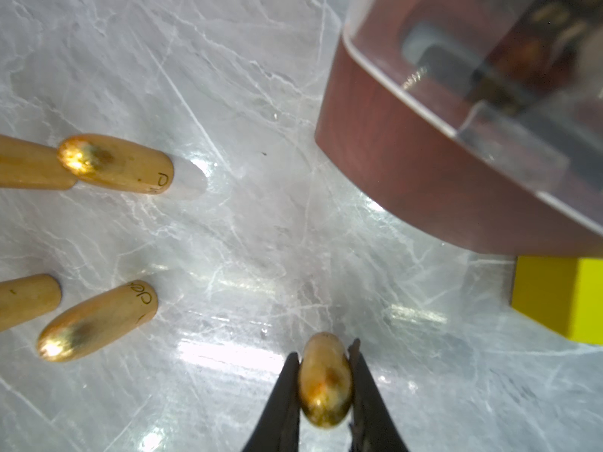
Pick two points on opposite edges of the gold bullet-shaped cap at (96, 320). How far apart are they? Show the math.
True span ≈ 1.7 cm
Endpoints: (86, 300), (107, 343)
Span in pixels = sqrt((107 - 86)^2 + (343 - 300)^2) = 48 px
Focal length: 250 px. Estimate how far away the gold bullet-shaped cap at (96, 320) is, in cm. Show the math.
Distance = focal length * true span / span in pixels = 250 * 1.7 / 48 = 8.9 cm
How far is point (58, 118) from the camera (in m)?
0.12
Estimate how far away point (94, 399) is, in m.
0.12
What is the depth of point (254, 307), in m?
0.12
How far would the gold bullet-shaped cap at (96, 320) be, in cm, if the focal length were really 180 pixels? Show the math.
Distance = focal length * true span / span in pixels = 180 * 1.7 / 48 = 6.4 cm
